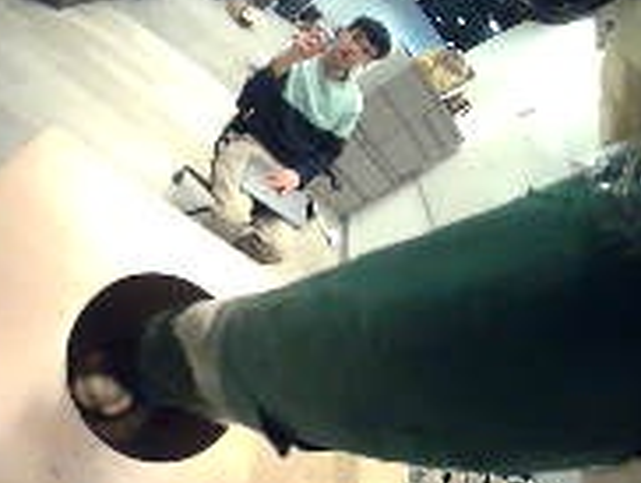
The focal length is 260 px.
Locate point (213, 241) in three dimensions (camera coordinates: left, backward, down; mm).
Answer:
(217, -507, -3)

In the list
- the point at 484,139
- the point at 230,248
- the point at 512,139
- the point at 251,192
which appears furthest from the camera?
the point at 484,139

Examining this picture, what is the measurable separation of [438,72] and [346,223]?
5.129ft

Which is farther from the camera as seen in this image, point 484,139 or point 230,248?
point 484,139

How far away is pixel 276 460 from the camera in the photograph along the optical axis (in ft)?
1.243

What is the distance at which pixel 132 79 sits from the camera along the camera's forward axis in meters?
1.361

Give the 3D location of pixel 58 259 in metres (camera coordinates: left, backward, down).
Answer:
(0.364, -0.261, 0.014)

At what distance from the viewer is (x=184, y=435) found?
0.100 meters

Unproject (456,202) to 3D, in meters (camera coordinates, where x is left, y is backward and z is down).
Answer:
(-1.008, -1.863, -0.302)

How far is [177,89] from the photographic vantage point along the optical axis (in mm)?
1695

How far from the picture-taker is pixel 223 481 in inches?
11.44

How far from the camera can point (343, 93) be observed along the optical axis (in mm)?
1044

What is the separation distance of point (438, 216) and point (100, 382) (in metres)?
2.091

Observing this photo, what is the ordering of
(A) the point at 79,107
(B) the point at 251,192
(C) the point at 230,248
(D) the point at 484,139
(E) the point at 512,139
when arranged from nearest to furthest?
(C) the point at 230,248, (B) the point at 251,192, (A) the point at 79,107, (E) the point at 512,139, (D) the point at 484,139

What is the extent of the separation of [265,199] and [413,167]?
5.723ft

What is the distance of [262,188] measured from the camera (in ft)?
3.110

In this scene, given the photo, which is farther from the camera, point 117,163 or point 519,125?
point 519,125

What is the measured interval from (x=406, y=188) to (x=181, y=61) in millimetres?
2293

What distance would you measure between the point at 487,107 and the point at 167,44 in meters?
2.932

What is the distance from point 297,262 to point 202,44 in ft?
8.314

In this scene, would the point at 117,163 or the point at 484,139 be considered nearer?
the point at 117,163

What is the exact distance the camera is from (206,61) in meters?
2.176

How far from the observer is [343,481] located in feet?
1.516
